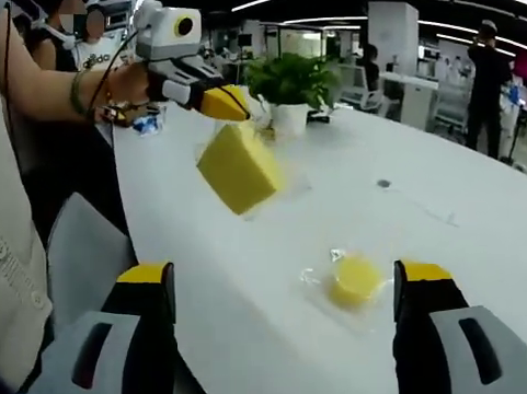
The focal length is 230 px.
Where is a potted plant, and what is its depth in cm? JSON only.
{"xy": [294, 82], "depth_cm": 77.8}
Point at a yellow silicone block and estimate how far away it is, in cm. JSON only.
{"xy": [240, 167], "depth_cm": 24.3}
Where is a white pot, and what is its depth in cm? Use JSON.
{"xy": [288, 118], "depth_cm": 85.3}
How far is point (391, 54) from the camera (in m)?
4.439
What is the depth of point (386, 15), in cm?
419.3
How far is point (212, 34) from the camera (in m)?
5.093
